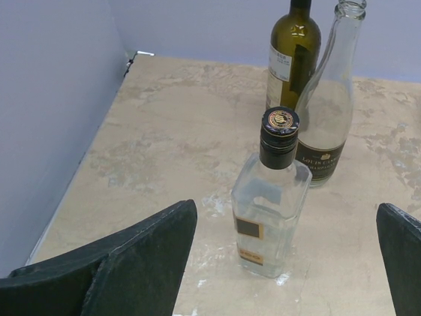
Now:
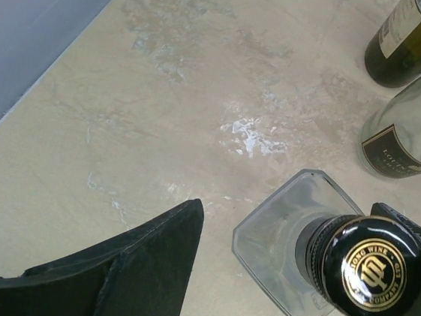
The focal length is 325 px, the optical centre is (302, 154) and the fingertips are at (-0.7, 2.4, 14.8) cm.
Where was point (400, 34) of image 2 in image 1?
[277, 97]
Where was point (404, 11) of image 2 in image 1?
[271, 84]
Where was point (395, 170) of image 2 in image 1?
[317, 168]
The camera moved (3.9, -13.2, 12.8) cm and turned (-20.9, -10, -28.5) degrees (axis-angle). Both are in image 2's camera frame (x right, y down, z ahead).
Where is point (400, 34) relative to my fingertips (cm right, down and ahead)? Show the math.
Match in image 1: (277, 97)
Lens distortion: small
Without the rotation = (277, 97) rotated by (20.9, 10, 28.5) degrees = (400, -27)
Shift in y = -27 - 34 = -61 px
Pixels from centre = -27 - 154 = -181 px
Depth = (focal length × move down - pixels from centre × move ahead) / shift = (325 × (-13.2) - (-181) × 12.8) / (-61) = (-4290 - (-2316.8)) / (-61) = -1973.2 / (-61) = 32.3 cm
Right of the camera = (x - centre x) × depth / focal length = (400 - 302) × 32.3 / 325 = 9.7 cm
Down from the camera = (y - centre y) × depth / focal length = (34 - 154) × 32.3 / 325 = -11.9 cm
From the fingertips = (right, down, depth) - fingertips = (9.7, -11.9, 32.3) - (-0.7, 2.4, 14.8) = (10.4, -14.3, 17.5) cm
Between the fingers? no
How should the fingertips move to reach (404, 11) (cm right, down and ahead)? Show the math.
Match in image 1: (271, 84)
Lens distortion: small
Without the rotation = (271, 84) rotated by (20.9, 10, 28.5) degrees = (402, -46)
Shift in y = -46 - 11 = -57 px
Pixels from centre = -46 - 154 = -200 px
Depth = (focal length × move down - pixels from centre × move ahead) / shift = (325 × (-13.2) - (-200) × 12.8) / (-57) = (-4290 - (-2560)) / (-57) = -1730 / (-57) = 30.4 cm
Right of the camera = (x - centre x) × depth / focal length = (404 - 302) × 30.4 / 325 = 9.5 cm
Down from the camera = (y - centre y) × depth / focal length = (11 - 154) × 30.4 / 325 = -13.4 cm
From the fingertips = (right, down, depth) - fingertips = (9.5, -13.4, 30.4) - (-0.7, 2.4, 14.8) = (10.2, -15.8, 15.6) cm
Between the fingers? no
